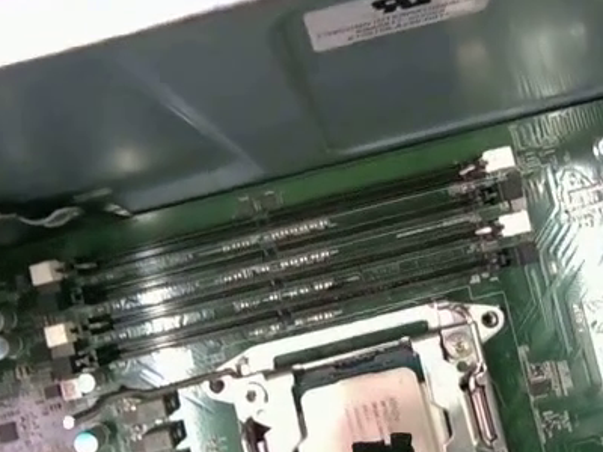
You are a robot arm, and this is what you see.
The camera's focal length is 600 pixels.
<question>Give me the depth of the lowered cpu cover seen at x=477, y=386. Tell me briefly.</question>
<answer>The lowered cpu cover seen at x=477, y=386 sits 18.9 cm from the camera.</answer>
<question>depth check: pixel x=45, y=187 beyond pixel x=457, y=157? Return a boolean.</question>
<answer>false</answer>
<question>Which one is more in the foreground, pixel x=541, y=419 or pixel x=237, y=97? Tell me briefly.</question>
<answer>Of pixel x=541, y=419 and pixel x=237, y=97, the lower depth value goes to pixel x=237, y=97.</answer>
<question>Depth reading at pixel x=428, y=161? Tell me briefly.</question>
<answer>The distance between the lens and pixel x=428, y=161 is 19.7 cm.</answer>
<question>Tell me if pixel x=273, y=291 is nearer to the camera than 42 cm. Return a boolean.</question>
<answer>true</answer>
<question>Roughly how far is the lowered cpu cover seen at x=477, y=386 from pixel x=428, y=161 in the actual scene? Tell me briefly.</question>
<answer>distance from the lowered cpu cover seen at x=477, y=386 to pixel x=428, y=161 is roughly 7.5 cm</answer>
